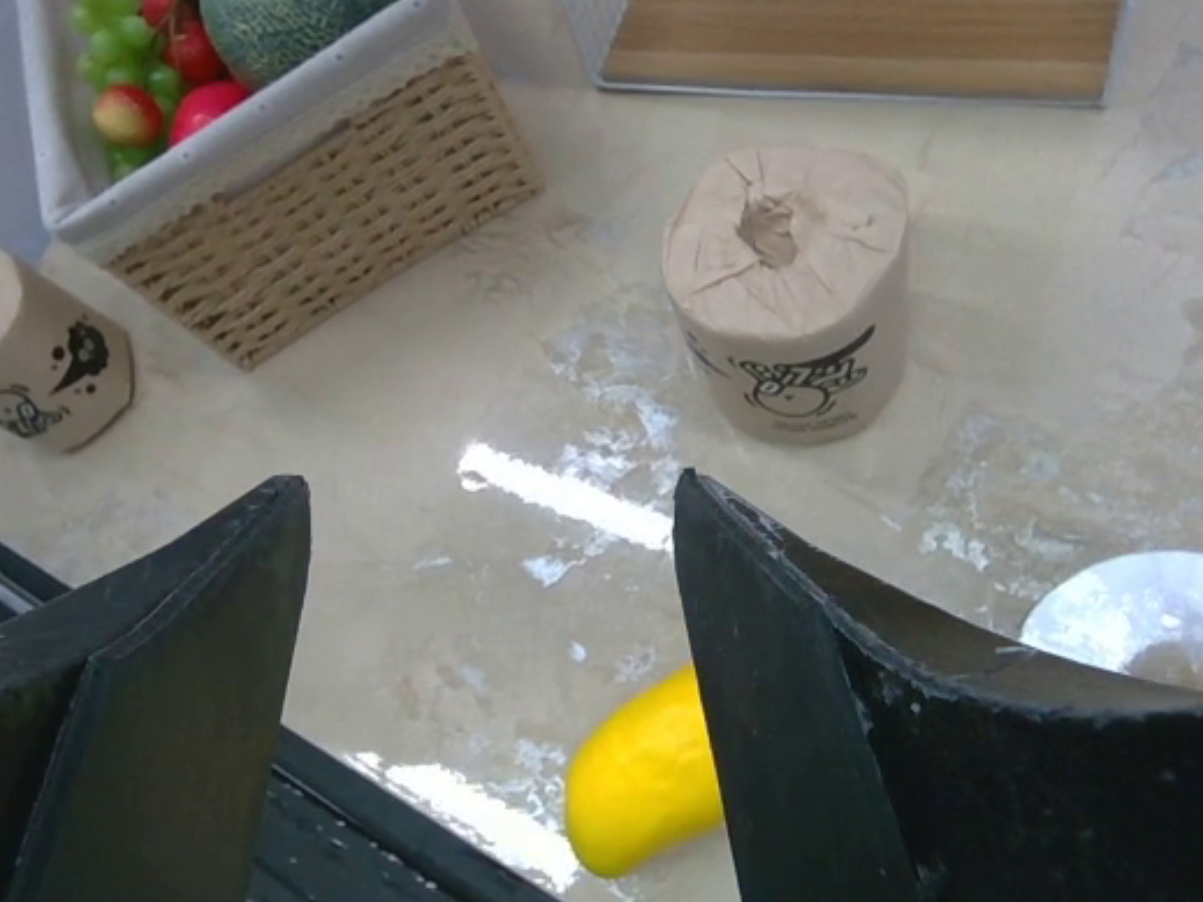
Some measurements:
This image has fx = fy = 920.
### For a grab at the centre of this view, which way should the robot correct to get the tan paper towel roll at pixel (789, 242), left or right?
right

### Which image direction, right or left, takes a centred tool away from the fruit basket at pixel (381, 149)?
right

